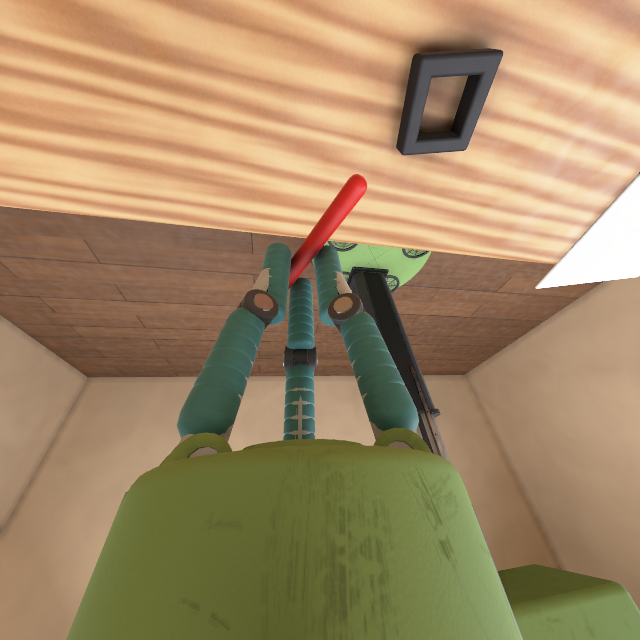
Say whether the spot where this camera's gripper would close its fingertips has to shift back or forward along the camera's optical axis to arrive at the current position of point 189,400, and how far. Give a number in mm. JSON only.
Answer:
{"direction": "back", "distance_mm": 68}

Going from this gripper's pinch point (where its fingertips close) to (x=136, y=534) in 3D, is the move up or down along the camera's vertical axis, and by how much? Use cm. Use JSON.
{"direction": "down", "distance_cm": 5.5}

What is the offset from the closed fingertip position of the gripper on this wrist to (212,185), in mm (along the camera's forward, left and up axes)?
(113, 101, 116)

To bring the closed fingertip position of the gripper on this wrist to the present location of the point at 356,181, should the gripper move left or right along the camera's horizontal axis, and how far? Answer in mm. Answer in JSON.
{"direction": "right", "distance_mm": 25}

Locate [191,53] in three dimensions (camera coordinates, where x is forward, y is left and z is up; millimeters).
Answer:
(170, 94, 196)

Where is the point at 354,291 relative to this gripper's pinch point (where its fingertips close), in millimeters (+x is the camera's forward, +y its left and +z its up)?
(896, -162, 103)

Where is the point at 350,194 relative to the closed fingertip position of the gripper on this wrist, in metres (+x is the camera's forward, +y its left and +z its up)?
(-0.029, -0.023, 0.030)

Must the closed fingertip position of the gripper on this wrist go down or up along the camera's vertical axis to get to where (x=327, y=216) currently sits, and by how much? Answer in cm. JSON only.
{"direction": "up", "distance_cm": 2.4}

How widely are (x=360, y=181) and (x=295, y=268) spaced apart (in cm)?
5.2

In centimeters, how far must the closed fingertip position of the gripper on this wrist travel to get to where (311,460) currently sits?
10.3

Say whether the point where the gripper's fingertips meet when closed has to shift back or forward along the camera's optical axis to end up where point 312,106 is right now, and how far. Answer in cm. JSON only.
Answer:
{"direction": "forward", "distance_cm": 7.1}

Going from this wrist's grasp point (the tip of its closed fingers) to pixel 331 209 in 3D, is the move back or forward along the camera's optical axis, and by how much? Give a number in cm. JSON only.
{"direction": "back", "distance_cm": 2.3}

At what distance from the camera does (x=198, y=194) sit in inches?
9.67

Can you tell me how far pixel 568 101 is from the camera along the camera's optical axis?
0.21 m

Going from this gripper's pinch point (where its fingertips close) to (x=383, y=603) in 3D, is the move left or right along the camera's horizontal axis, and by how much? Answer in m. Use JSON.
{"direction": "right", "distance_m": 0.017}

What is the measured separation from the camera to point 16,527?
147.3cm

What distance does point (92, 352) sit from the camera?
178.7 cm

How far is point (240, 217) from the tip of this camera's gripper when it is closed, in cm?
19.0
